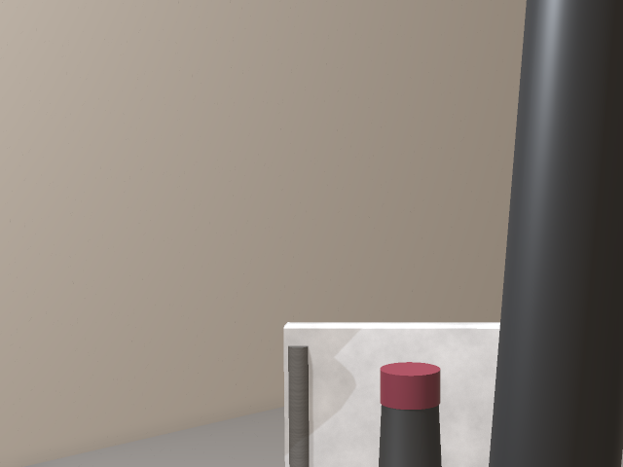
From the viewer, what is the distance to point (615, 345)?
22.87 inches

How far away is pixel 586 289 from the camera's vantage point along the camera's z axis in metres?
0.572

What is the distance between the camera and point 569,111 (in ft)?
1.847

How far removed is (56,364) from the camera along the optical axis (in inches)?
177.16

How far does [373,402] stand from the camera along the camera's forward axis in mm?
2173

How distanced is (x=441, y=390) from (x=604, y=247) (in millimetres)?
1612

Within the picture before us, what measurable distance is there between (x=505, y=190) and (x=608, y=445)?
520.1cm

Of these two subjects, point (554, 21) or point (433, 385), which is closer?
point (554, 21)

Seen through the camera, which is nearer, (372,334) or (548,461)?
(548,461)

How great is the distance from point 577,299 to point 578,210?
0.033 metres

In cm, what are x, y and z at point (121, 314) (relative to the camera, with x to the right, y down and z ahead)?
(-56.4, 24.1, 463.5)

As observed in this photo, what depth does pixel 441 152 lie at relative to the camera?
5.497m

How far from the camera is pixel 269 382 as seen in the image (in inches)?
199.14

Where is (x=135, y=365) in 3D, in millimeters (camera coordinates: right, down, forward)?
(-526, 395, 4690)

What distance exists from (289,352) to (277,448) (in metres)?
2.512

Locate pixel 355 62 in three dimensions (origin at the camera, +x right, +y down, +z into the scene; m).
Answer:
(0.146, -0.565, 5.176)

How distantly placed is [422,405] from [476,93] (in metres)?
4.889

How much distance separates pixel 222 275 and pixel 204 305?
110 millimetres

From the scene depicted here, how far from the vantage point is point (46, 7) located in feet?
14.298

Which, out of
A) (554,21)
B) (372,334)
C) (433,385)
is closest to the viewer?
(554,21)

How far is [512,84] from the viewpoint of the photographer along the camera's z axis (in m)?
5.716

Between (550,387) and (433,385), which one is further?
(433,385)

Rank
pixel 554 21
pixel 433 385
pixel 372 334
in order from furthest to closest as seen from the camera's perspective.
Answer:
pixel 372 334 → pixel 433 385 → pixel 554 21
